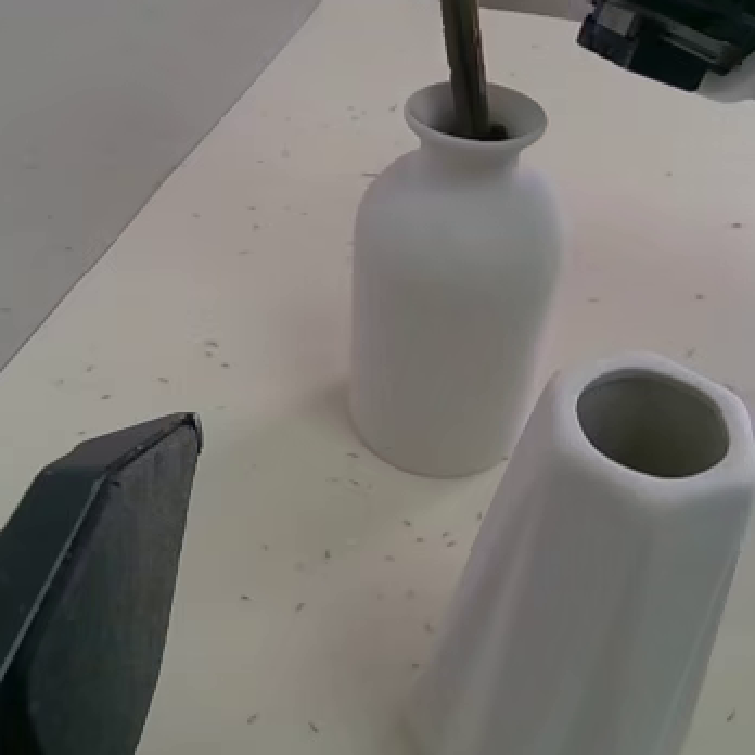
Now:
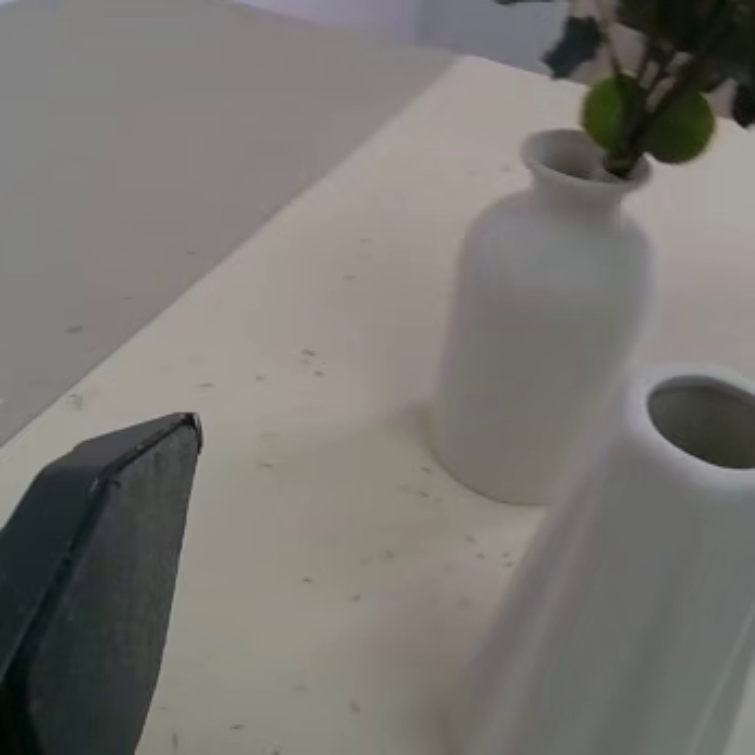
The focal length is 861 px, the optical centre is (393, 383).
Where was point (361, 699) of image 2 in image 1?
[318, 717]
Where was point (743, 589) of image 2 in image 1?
[697, 590]
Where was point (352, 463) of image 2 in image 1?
[274, 459]
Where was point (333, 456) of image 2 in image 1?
[252, 455]
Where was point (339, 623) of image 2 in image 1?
[284, 638]
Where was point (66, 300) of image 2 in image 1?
out of view
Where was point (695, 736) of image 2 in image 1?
[662, 725]
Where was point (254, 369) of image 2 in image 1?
[156, 370]
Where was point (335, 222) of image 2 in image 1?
[220, 191]
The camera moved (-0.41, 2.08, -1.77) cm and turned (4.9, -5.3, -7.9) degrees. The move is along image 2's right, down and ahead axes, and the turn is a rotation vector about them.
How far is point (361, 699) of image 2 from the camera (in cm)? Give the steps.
Same point in image 1: (318, 717)
Lens distortion: small
Corrected for the turn = (318, 717) rotated by (-4.9, 5.3, 7.9) degrees = (345, 794)
Shift in y = 794 − 699 = 95 px
Pixels from centre = 794 − 383 = 411 px
Depth = (focal length × move down − pixels from centre × move ahead) / shift = (861 × 2.08 − 411 × (-1.77)) / 95 = (1790.88 − (-727.47)) / 95 = 2518.35 / 95 = 26.5 cm
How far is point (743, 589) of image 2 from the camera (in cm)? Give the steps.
Same point in image 1: (697, 590)
Lens distortion: small
Corrected for the turn = (697, 590) rotated by (-4.9, 5.3, 7.9) degrees = (760, 728)
Shift in y = 728 − 589 = 139 px
Pixels from centre = 728 − 383 = 345 px
Depth = (focal length × move down − pixels from centre × move ahead) / shift = (861 × 2.08 − 345 × (-1.77)) / 139 = (1790.88 − (-610.65)) / 139 = 2401.53 / 139 = 17.3 cm
